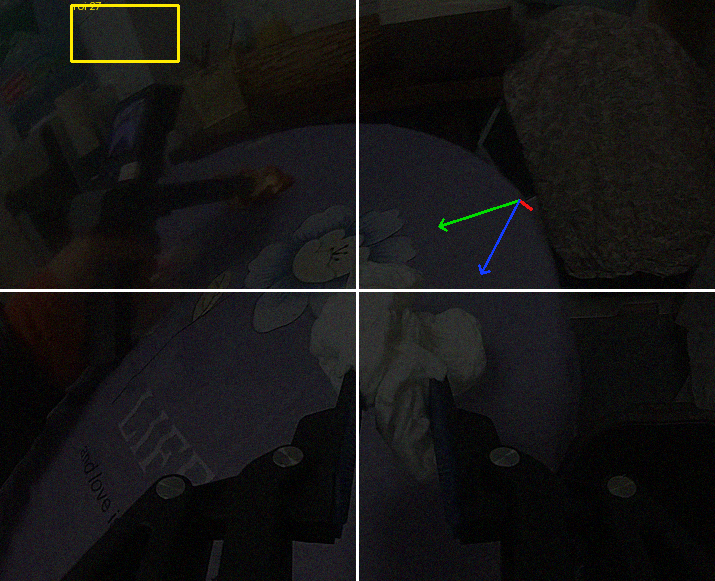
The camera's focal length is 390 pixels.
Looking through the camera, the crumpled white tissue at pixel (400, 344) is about 13 centimetres away.
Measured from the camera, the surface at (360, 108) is 67 centimetres away.
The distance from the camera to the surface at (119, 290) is 26 centimetres.
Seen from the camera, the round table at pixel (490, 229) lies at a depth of 26 centimetres.
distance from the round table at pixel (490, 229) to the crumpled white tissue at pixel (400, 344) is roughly 17 centimetres
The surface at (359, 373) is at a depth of 12 centimetres.
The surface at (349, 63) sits 70 centimetres from the camera.
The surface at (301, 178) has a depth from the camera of 42 centimetres.
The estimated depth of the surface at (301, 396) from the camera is 21 centimetres.
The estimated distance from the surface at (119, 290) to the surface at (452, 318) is 24 centimetres.
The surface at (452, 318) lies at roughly 15 centimetres from the camera.
